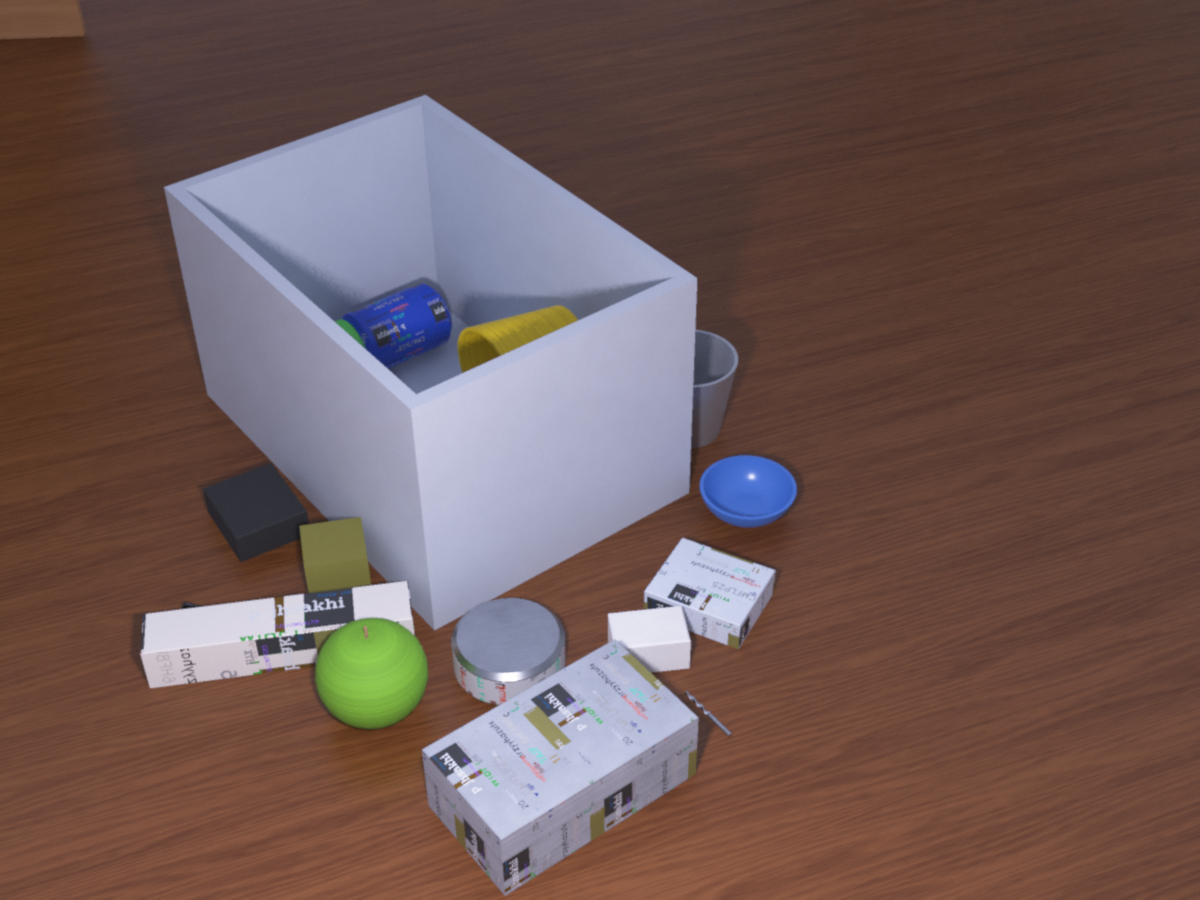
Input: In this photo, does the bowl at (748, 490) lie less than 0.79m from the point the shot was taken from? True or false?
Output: False
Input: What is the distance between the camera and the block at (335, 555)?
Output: Around 1.24m
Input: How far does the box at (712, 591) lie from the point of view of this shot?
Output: Around 1.24m
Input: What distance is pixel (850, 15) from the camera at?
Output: Around 2.08m
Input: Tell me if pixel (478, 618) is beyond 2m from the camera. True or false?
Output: False
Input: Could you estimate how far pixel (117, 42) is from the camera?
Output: Around 2.04m
